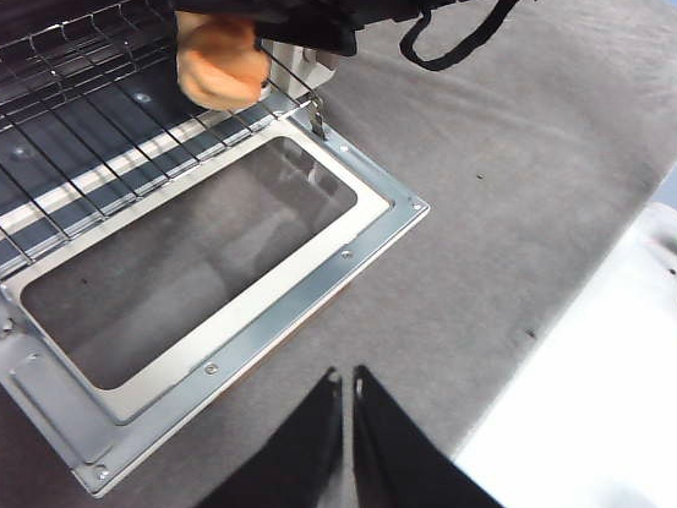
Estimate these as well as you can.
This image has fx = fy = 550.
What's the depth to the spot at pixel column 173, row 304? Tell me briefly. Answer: 38.6 cm from the camera.
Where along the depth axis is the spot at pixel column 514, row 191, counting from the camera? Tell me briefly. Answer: Somewhere near 51.6 cm.
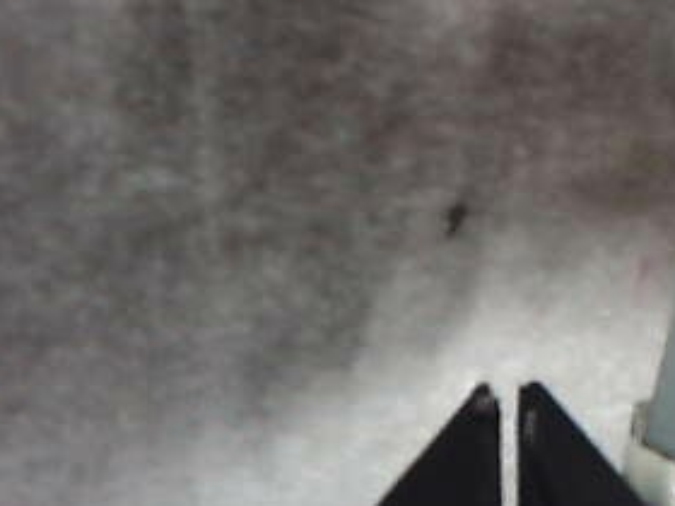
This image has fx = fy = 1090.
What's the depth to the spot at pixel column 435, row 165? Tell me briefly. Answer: 13.1 cm from the camera.
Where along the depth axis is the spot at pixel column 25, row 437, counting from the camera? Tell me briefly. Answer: Somewhere near 11.2 cm.
